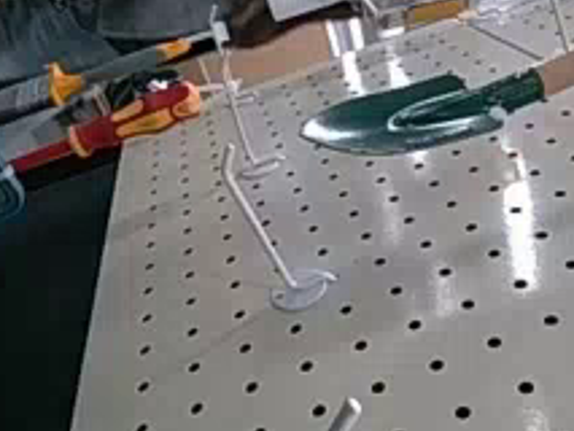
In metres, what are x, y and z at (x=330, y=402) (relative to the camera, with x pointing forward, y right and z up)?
(0.268, 0.020, -0.086)

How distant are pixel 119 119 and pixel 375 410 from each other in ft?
0.95

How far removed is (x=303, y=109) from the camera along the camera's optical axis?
1.883ft

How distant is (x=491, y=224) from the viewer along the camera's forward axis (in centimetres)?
33.6

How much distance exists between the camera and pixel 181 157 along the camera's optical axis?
0.56 meters

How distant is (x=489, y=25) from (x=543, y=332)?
1.451 feet

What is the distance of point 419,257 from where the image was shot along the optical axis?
33.2 centimetres

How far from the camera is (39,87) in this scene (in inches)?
23.72

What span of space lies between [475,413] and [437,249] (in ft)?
0.38

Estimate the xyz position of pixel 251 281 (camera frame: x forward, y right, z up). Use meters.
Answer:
(0.363, -0.021, -0.041)

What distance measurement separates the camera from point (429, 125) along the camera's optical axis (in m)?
0.28

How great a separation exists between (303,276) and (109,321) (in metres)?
0.13

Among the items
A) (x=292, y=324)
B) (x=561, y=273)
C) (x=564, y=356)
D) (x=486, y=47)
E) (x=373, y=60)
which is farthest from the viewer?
(x=373, y=60)

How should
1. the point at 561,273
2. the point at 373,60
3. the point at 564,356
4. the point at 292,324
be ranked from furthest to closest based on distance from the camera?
the point at 373,60, the point at 292,324, the point at 561,273, the point at 564,356

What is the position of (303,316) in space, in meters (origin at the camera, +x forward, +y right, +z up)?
(0.323, 0.009, -0.056)

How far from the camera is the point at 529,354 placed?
25.3 cm

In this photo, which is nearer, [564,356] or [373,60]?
[564,356]

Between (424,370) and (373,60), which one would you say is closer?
(424,370)

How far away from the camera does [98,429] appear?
30.2 centimetres

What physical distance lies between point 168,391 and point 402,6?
0.30 metres

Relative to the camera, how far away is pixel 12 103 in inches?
23.35

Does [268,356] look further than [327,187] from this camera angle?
No

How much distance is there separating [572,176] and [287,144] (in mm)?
245
